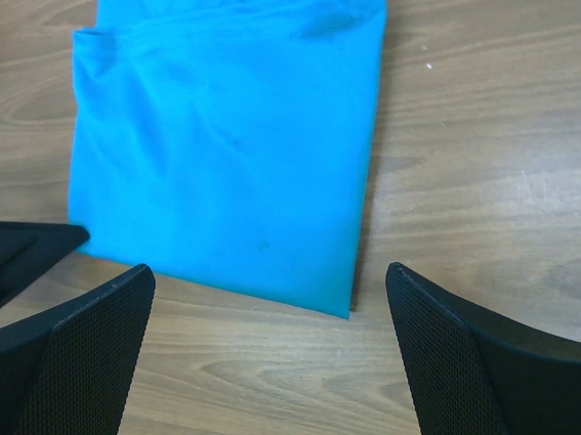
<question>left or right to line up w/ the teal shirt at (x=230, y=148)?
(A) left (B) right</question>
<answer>(A) left</answer>
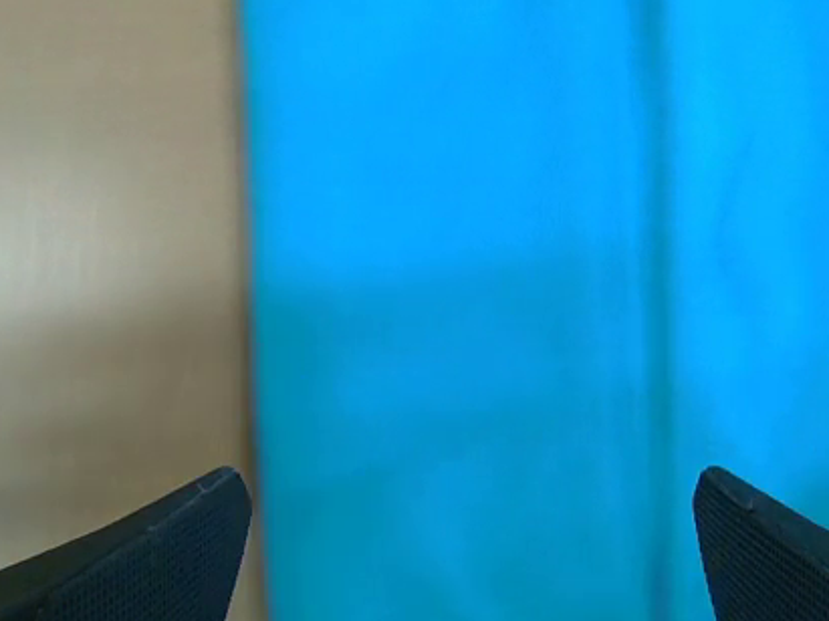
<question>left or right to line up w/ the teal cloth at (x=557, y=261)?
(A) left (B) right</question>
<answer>(B) right</answer>
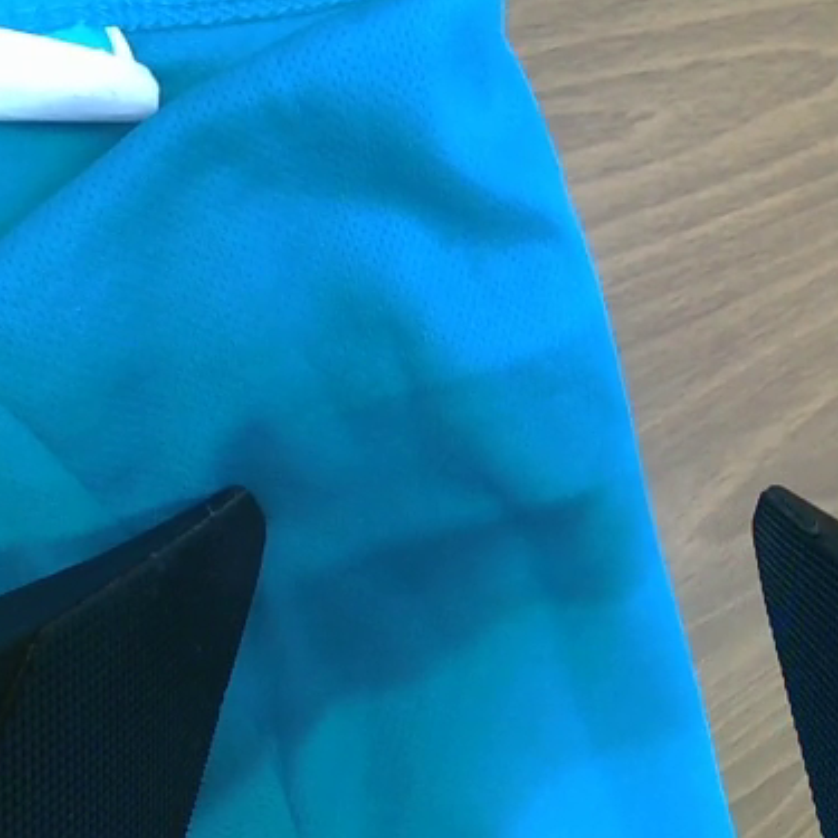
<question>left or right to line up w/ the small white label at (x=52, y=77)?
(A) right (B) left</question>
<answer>(B) left</answer>
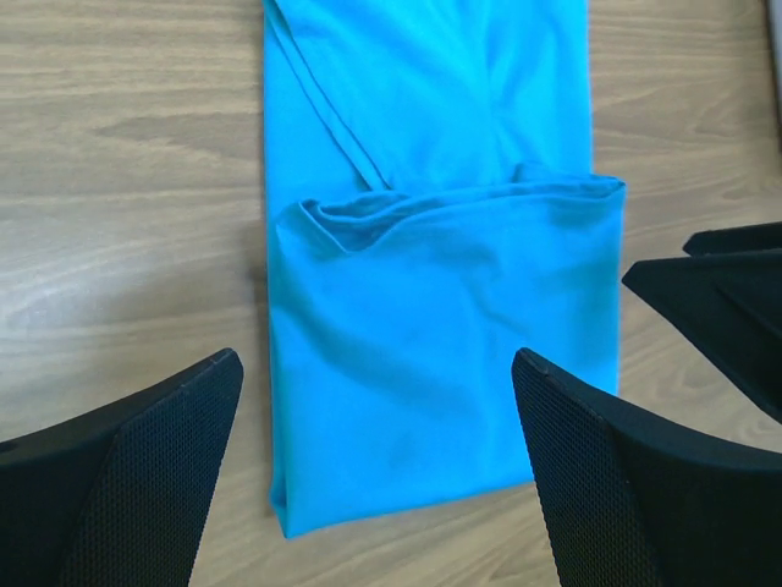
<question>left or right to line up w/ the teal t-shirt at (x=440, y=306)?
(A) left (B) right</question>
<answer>(B) right</answer>
